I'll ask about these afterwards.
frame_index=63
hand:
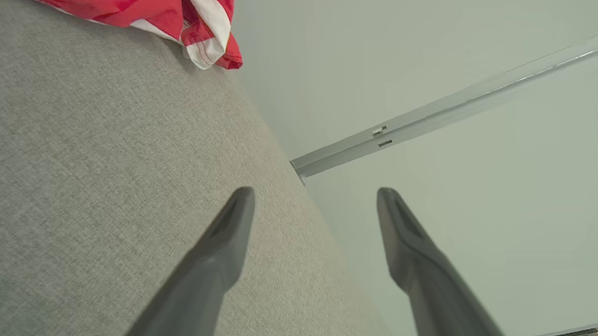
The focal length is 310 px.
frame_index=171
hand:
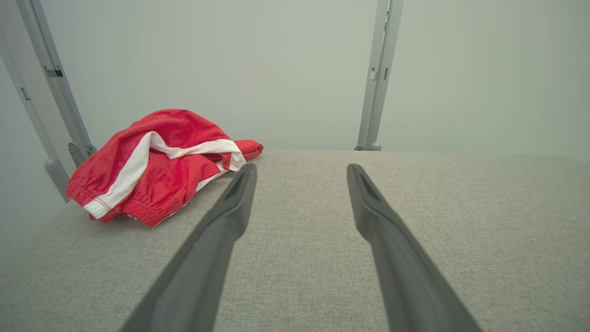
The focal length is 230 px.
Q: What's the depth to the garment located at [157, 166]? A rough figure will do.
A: I'd say 30 cm.
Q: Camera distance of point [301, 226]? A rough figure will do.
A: Point [301, 226] sits about 27 cm away.
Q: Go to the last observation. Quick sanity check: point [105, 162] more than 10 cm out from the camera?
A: Yes
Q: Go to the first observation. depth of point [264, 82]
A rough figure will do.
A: Looks like 74 cm.
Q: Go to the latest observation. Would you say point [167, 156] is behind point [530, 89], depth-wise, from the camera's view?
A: No
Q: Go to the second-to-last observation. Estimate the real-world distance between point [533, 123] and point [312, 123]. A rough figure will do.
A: I get 52 cm.
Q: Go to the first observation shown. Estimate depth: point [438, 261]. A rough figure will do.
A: It's about 7 cm away.
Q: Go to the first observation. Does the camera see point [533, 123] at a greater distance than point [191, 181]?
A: Yes
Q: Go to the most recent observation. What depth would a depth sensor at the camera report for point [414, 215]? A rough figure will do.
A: Point [414, 215] sits about 29 cm away.
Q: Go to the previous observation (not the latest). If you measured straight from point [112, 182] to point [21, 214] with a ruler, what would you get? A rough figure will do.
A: Looks like 5 cm.
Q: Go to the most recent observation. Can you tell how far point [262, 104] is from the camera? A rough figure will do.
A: Its depth is about 74 cm.
